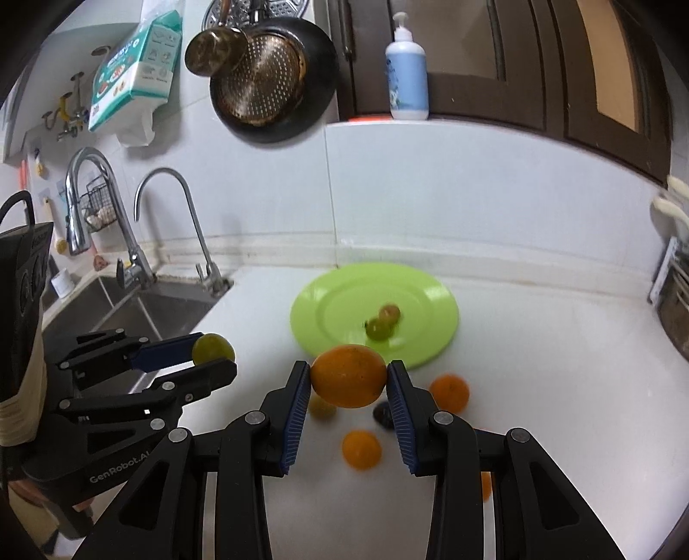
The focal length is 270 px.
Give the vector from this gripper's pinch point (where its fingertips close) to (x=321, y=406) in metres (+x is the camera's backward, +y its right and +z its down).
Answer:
(-0.100, -0.026, 0.065)

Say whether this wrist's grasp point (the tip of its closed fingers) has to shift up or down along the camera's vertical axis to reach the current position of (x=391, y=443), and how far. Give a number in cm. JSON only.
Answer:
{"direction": "down", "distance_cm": 9.6}

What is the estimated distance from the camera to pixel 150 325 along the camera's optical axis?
40.2 cm

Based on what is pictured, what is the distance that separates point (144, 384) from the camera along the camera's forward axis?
27.7 centimetres

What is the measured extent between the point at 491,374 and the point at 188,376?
28.7 centimetres

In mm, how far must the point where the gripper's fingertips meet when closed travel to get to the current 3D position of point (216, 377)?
75

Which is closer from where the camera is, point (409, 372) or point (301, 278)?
point (409, 372)

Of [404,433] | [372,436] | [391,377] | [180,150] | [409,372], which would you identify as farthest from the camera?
[180,150]

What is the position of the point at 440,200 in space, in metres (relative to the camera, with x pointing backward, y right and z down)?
(-0.368, 0.141, -0.145)

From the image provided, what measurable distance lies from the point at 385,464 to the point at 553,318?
323mm

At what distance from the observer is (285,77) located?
0.865 ft

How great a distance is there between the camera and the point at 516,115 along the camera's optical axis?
11.63 inches

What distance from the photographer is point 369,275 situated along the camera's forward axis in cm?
41.5

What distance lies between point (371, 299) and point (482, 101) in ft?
1.239

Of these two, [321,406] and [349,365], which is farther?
[321,406]

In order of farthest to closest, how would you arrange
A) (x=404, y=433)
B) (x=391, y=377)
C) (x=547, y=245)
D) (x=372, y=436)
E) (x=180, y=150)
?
1. (x=180, y=150)
2. (x=547, y=245)
3. (x=372, y=436)
4. (x=391, y=377)
5. (x=404, y=433)

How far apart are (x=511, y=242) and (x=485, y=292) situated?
0.098m

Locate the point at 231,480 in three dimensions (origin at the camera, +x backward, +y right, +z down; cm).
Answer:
(-4.9, -2.9, 4.5)

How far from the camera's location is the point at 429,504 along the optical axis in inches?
6.23

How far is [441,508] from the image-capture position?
42mm

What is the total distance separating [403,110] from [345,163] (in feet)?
0.399

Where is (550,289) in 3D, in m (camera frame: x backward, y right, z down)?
(-0.369, 0.356, -0.012)

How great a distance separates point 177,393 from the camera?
3.85 inches

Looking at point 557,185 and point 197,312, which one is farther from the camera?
point 197,312

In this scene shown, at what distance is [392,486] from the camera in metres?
0.177

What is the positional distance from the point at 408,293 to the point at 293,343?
178mm

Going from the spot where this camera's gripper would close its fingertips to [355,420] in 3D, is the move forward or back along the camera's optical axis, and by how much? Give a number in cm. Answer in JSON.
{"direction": "forward", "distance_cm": 10.5}
